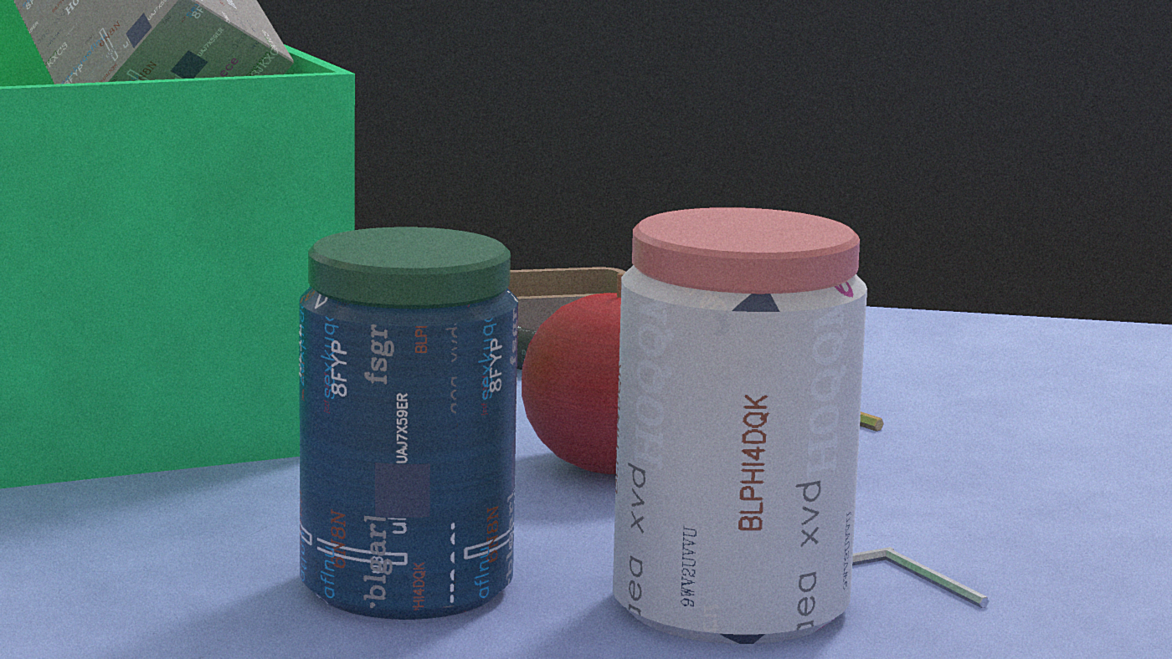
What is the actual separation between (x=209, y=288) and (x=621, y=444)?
247 mm

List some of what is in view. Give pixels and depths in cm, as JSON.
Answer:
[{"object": "jar", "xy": [738, 423], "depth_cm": 89.8}]

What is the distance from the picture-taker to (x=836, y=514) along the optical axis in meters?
0.924

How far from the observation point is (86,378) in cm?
108.3

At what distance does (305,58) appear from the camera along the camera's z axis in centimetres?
114.3

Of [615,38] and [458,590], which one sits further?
[615,38]

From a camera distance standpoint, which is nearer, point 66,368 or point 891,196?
point 66,368

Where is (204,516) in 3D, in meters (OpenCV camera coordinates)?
(-0.157, 0.077, 1.050)

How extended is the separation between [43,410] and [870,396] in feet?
1.339

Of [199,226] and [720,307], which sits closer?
[720,307]

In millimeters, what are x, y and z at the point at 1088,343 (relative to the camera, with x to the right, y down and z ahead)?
(269, 7, 1369)

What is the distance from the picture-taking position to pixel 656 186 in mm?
1611

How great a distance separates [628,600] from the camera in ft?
3.080

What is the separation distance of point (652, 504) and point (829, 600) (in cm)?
7.5

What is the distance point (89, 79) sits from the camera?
1107mm

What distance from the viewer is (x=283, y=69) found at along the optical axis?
3.715 ft

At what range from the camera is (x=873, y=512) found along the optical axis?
3.535 feet

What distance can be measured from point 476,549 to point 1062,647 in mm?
217
